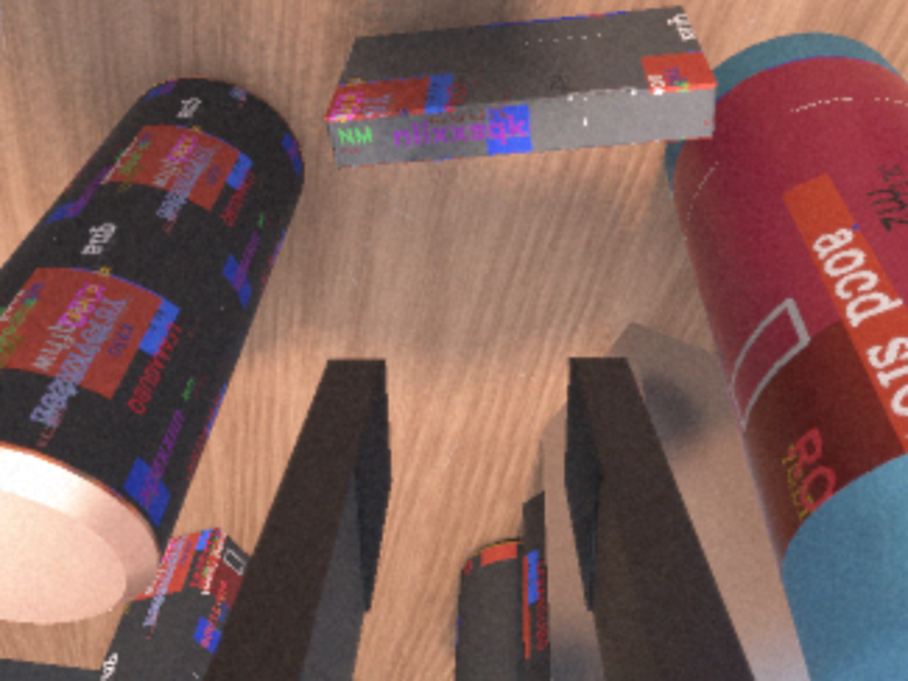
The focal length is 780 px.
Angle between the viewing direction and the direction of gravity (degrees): 44
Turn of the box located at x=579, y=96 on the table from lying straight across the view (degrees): 8
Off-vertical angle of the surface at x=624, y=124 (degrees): 90
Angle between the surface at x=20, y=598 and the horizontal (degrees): 0
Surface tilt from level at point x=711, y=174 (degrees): 90
